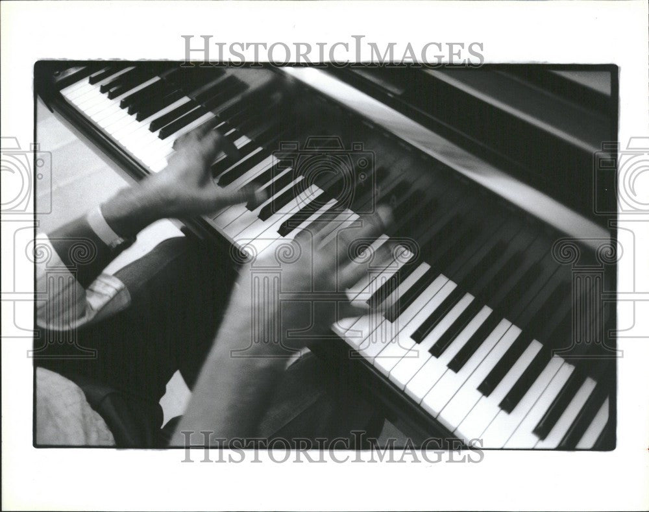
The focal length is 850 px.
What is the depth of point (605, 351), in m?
1.09
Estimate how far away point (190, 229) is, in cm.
108.4
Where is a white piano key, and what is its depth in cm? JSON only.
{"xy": [461, 376], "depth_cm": 103.4}
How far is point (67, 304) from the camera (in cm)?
110.5
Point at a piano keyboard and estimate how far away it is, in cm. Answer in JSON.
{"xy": [422, 296], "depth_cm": 104.8}
